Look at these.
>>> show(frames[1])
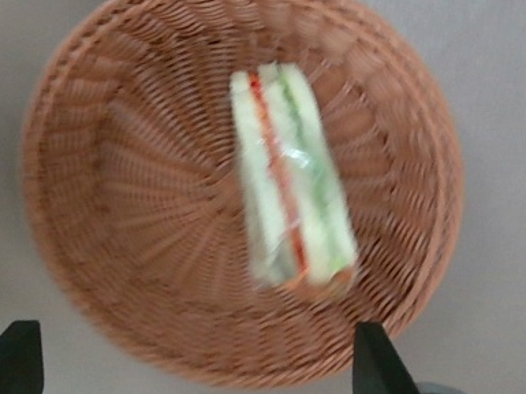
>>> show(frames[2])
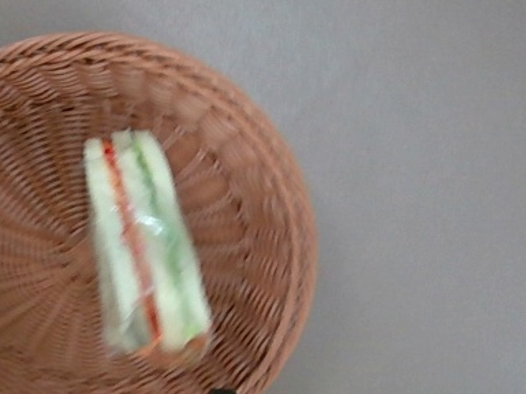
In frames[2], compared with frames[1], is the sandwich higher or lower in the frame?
lower

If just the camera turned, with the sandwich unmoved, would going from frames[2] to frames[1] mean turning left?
yes

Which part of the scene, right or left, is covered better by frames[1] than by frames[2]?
left

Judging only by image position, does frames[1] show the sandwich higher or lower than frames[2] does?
higher

